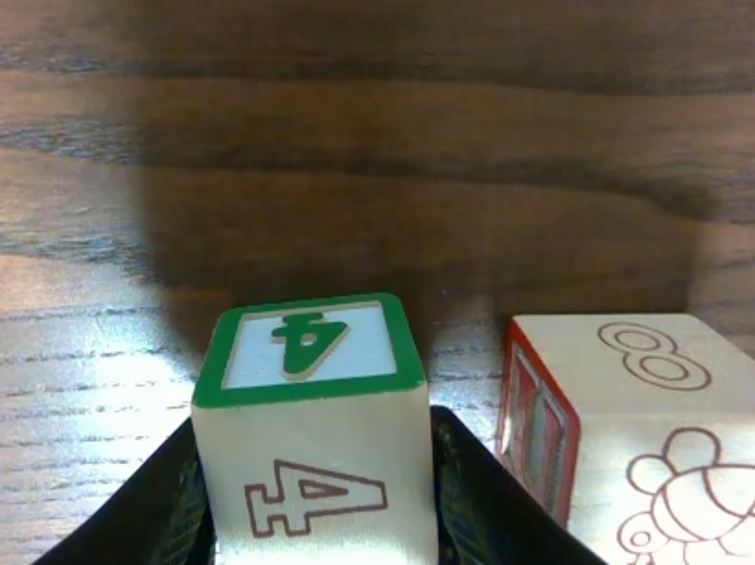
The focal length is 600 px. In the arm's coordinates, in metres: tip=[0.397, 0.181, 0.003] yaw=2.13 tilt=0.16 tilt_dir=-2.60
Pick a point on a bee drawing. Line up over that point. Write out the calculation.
Bee drawing: at (700, 499)
Where the gripper would land: (309, 459)
Offset right in the picture ≈ 0.049 m
Offset up in the picture ≈ 0.007 m (measured in the arm's xy plane; from this camera angle, the point appears below the landing spot)
Picture right, in the arm's axes = (cos(yaw), sin(yaw)) = (cos(2.13), sin(2.13)) = (-0.531, 0.848)
Picture up, in the arm's axes = (-sin(yaw), cos(yaw)) = (-0.848, -0.531)
Move = offset right * picture right + offset up * picture up = 0.049 * (-0.531, 0.848) + 0.007 * (-0.848, -0.531) = (-0.032, 0.038) m
New position = tip + move = (0.397, 0.181) + (-0.032, 0.038) = (0.365, 0.219) m
Length of the move = sqrt((-0.032)^2 + 0.038^2) = 0.050 m
Lined up already (within 0.02 m)? 0.050 >= 0.02, so no
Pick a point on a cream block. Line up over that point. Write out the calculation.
Cream block: at (313, 427)
Where the gripper would land: (309, 459)
Offset right in the picture ≈ 0.000 m
Offset up in the picture ≈ 0.017 m
Picture right, in the arm's axes = (cos(yaw), sin(yaw)) = (cos(2.13), sin(2.13)) = (-0.531, 0.848)
Picture up, in the arm's axes = (-sin(yaw), cos(yaw)) = (-0.848, -0.531)
Move = offset right * picture right + offset up * picture up = 0.000 * (-0.531, 0.848) + 0.017 * (-0.848, -0.531) = (-0.014, -0.009) m
New position = tip + move = (0.397, 0.181) + (-0.014, -0.009) = (0.383, 0.172) m
Length of the move = sqrt((-0.014)^2 + (-0.009)^2) = 0.017 m
Lined up already (within 0.02 m)? 0.017 < 0.02, so yes
